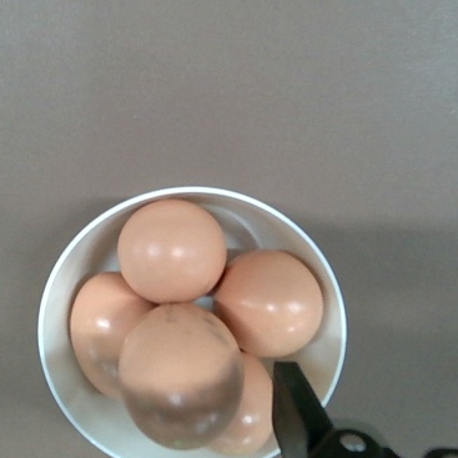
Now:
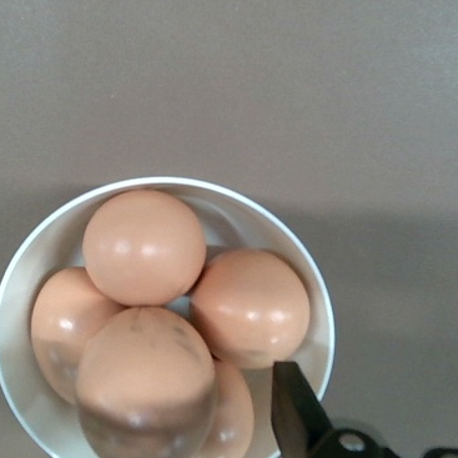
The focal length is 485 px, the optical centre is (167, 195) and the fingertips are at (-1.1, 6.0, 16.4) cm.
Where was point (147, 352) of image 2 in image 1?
[183, 339]
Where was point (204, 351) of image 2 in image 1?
[231, 339]
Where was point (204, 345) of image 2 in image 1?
[230, 334]
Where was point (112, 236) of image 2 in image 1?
[145, 240]
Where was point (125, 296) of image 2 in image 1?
[157, 294]
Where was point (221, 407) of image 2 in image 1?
[246, 391]
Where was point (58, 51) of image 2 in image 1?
[84, 76]
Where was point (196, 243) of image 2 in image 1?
[218, 247]
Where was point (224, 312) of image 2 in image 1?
[246, 306]
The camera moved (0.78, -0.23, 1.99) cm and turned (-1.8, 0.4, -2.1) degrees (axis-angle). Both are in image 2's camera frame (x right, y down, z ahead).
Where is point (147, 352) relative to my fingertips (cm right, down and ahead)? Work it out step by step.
In image 1: (183, 339)
Lens distortion: small
With the camera's turn undone = (183, 339) rotated by (1.8, -0.4, 2.1) degrees = (175, 323)
Parallax in y = 323 − 352 = -29 px
Pixels from centre = 323 − 195 = 128 px
Depth = (focal length × move down − pixels from centre × move ahead) ÷ parallax = (485 × (-0.23) − 128 × 1.99) ÷ (-29) = (-111.55 − 254.72) ÷ (-29) = -366.27 ÷ (-29) = 12.6 cm
Right of the camera = (x − centre x) × depth ÷ focal length = (147 − 167) × 12.6 ÷ 485 = -0.5 cm
Down from the camera = (y − centre y) × depth ÷ focal length = (352 − 195) × 12.6 ÷ 485 = 4.1 cm
From the fingertips = (right, down, depth) − fingertips = (-0.5, 4.1, 12.6) − (-1.1, 6.0, 16.4) = (0.6, -1.9, -3.8) cm
Between the fingers? no
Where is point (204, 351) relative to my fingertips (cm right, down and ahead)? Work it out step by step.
In image 1: (231, 339)
Lens distortion: small
With the camera's turn undone = (231, 339) rotated by (1.8, -0.4, 2.1) degrees = (222, 325)
Parallax in y = 325 − 351 = -26 px
Pixels from centre = 325 − 195 = 130 px
Depth = (focal length × move down − pixels from centre × move ahead) ÷ parallax = (485 × (-0.23) − 130 × 1.99) ÷ (-26) = (-111.55 − 258.7) ÷ (-26) = -370.25 ÷ (-26) = 14.2 cm
Right of the camera = (x − centre x) × depth ÷ focal length = (204 − 167) × 14.2 ÷ 485 = 1.1 cm
Down from the camera = (y − centre y) × depth ÷ focal length = (351 − 195) × 14.2 ÷ 485 = 4.6 cm
From the fingertips = (right, down, depth) − fingertips = (1.1, 4.6, 14.2) − (-1.1, 6.0, 16.4) = (2.2, -1.4, -2.2) cm
Between the fingers? maybe
